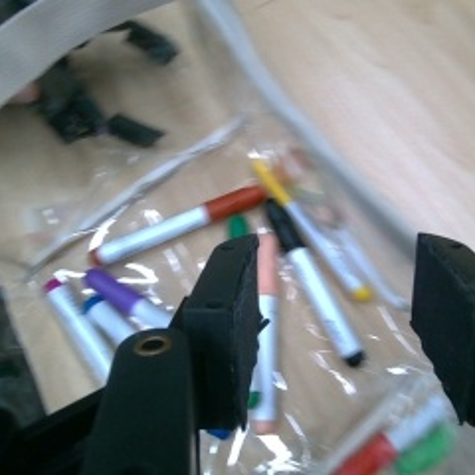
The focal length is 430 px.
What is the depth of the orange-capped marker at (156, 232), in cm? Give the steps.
Physical size: about 13.3 cm
Opposite edges: (92, 258), (261, 192)
Size in the image = sqrt((261 - 92)^2 + (258 - 192)^2) = 181 px
Distance from the camera = focal length * physical size / size in the image = 430 * 13.3 / 181 = 31.6 cm
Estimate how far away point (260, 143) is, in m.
0.351
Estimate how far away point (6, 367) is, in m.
0.334
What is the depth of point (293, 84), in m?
0.368
